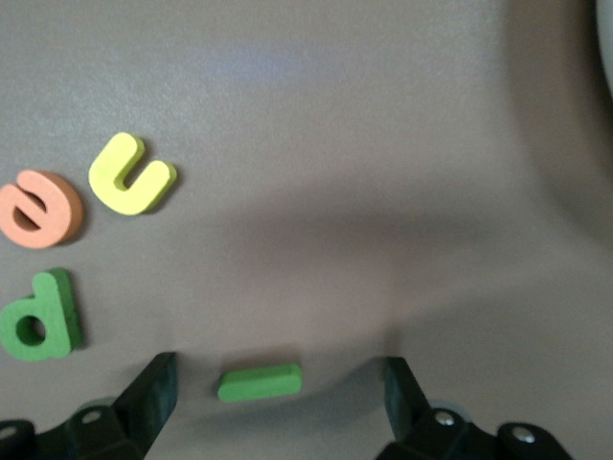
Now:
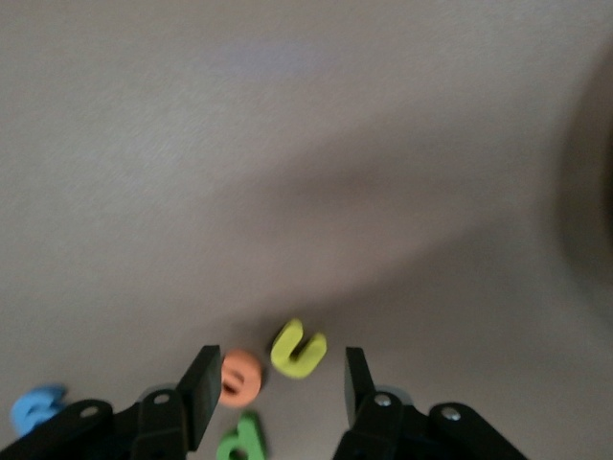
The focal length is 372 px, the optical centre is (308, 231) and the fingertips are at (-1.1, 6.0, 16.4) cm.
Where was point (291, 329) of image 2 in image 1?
[121, 136]
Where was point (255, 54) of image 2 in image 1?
out of view
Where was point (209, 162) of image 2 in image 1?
out of view
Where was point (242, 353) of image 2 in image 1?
[48, 172]
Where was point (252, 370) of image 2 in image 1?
[60, 196]
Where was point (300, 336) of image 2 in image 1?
[135, 148]
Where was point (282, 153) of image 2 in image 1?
out of view
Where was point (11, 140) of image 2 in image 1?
out of view
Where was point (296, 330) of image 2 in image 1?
[128, 139]
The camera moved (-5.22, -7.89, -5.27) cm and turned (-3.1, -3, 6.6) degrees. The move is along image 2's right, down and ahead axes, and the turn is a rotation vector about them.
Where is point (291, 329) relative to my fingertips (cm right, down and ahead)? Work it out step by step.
Match in image 1: (121, 136)
Lens distortion: small
Without the rotation = (121, 136) rotated by (3.1, 3, -6.6) degrees = (132, 138)
Shift in y = 138 - 329 = -191 px
Pixels from centre = 138 - 231 = -93 px
Depth = (focal length * move down - pixels from centre * move ahead) / shift = (372 * (-7.89) - (-93) * (-5.27)) / (-191) = (-2935.08 - 490.11) / (-191) = -3425.19 / (-191) = 17.9 cm
Right of the camera = (x - centre x) * depth / focal length = (291 - 308) * 17.9 / 372 = -0.8 cm
Down from the camera = (y - centre y) * depth / focal length = (329 - 231) * 17.9 / 372 = 4.7 cm
From the fingertips = (right, down, depth) - fingertips = (-0.8, 4.7, 17.9) - (-1.1, 6.0, 16.4) = (0.3, -1.3, 1.5) cm
Between the fingers? no
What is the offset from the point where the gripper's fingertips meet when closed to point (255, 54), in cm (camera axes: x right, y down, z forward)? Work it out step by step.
Match in image 1: out of view, so can't triangulate
Depth ≈ 16.4 cm
Right of the camera = (x - centre x) * depth / focal length = (255 - 308) * 16.4 / 372 = -2.3 cm
Down from the camera = (y - centre y) * depth / focal length = (54 - 231) * 16.4 / 372 = -7.8 cm
From the fingertips = (right, down, depth) - fingertips = (-2.3, -7.8, 16.4) - (-1.1, 6.0, 16.4) = (-1.2, -13.8, 0.0) cm
Between the fingers? no
